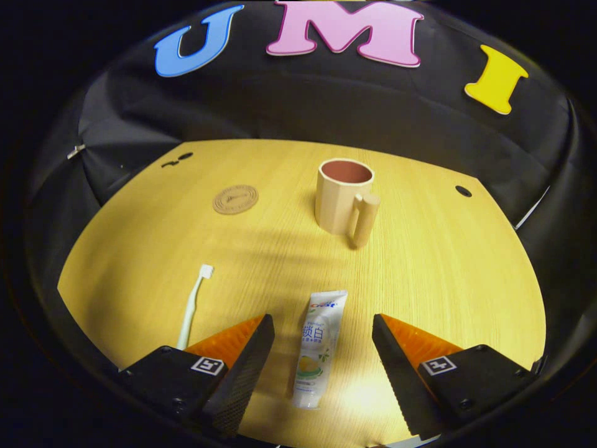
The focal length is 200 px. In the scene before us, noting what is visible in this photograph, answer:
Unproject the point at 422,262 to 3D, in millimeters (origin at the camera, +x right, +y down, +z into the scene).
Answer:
(183, 66, 252)

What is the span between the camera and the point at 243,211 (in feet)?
1.150

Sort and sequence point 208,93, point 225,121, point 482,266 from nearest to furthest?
point 482,266 < point 208,93 < point 225,121

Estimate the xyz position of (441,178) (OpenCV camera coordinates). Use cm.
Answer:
(39.4, -14.9, 44.3)

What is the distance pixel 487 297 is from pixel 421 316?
0.142m

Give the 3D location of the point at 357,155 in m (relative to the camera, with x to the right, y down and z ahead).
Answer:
(0.161, -0.223, 0.520)

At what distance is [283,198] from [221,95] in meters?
0.443

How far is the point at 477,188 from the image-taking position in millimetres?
423

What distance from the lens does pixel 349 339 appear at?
0.599 feet

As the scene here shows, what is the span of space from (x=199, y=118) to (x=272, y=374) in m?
0.779

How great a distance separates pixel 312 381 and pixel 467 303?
9.54 inches

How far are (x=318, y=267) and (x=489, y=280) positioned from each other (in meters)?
0.299

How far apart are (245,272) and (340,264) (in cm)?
12.8

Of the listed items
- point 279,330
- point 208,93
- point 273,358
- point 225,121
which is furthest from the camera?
point 225,121

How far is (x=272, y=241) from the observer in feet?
0.971

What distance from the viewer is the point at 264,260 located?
0.271 metres

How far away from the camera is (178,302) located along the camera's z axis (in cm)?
21.8

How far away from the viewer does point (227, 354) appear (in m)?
0.082

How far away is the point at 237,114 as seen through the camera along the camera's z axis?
51.9cm

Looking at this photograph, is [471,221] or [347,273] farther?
[471,221]

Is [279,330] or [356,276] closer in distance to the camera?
[279,330]

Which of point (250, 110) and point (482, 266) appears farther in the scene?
point (250, 110)

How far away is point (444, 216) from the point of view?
0.328 metres
